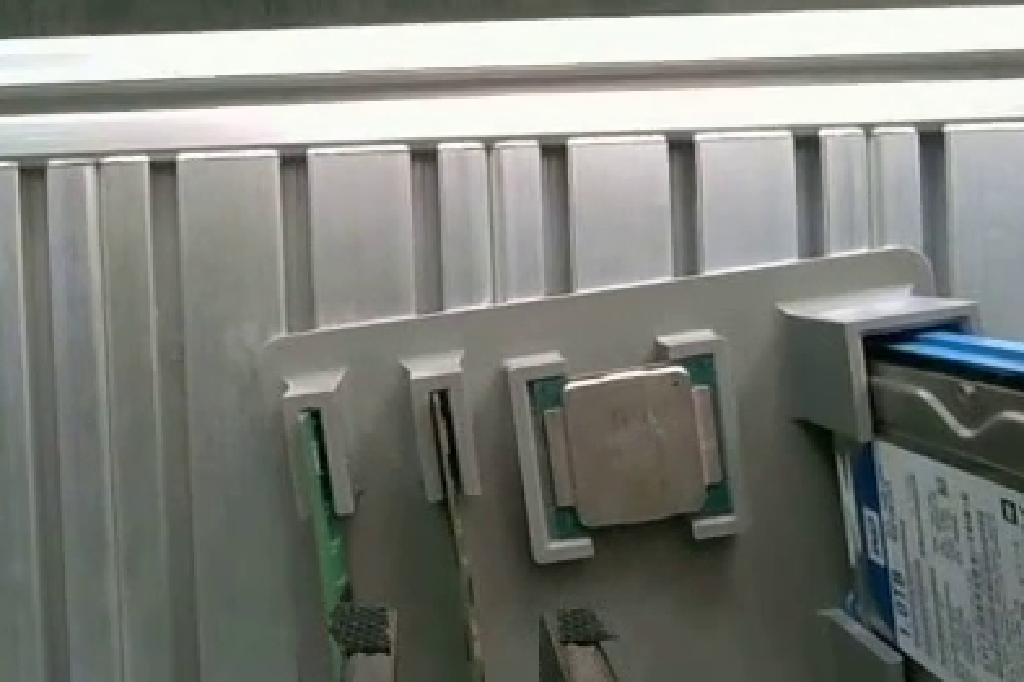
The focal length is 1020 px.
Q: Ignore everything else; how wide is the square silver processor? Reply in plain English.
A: A grasp on the square silver processor requires a jaw opening of about 4.3 centimetres.
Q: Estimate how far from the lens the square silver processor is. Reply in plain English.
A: Looking through the camera, the square silver processor is about 29.5 centimetres away.
